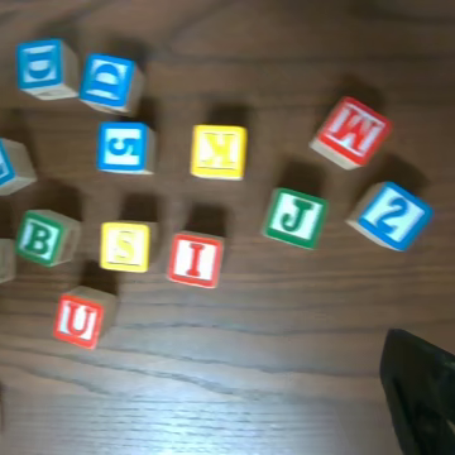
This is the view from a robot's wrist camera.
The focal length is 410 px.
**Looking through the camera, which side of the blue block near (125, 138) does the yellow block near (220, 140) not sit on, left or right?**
Left.

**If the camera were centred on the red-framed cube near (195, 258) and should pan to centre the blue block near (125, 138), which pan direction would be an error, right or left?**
Right.

